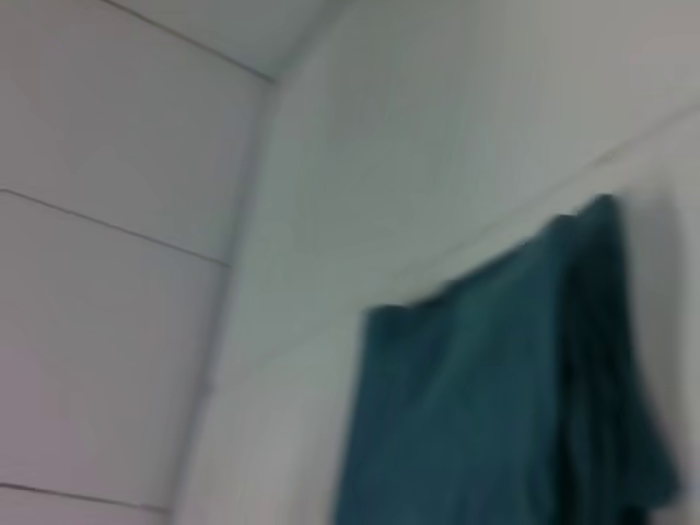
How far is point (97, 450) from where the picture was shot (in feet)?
3.05

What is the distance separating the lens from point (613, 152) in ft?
1.40

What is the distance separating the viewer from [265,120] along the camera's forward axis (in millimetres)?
1260

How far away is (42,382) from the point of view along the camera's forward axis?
0.91 meters

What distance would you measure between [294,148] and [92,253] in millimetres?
345

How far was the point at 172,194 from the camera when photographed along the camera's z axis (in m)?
1.11

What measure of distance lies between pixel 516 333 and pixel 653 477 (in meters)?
0.13

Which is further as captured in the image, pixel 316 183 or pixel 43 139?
pixel 43 139

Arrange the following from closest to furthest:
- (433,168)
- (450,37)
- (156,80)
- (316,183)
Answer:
(433,168), (450,37), (316,183), (156,80)

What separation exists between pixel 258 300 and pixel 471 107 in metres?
0.44

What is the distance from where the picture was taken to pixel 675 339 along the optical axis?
0.34m

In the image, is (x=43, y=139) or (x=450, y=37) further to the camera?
(x=43, y=139)

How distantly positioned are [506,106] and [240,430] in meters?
0.49

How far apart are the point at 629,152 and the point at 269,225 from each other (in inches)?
26.02

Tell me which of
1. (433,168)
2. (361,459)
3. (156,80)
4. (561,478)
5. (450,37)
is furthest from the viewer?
(156,80)

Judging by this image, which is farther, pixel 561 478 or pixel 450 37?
pixel 450 37

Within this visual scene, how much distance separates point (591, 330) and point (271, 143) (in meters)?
0.88

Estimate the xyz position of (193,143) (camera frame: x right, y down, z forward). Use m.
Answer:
(-0.284, -0.213, 1.158)

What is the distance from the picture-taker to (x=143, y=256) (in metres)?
1.05

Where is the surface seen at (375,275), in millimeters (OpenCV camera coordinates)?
(19, 9, 647)

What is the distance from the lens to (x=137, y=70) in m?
1.14

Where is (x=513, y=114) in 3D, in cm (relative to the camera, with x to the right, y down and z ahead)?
(12.8, -12.4, 54.4)

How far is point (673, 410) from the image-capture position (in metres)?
0.33
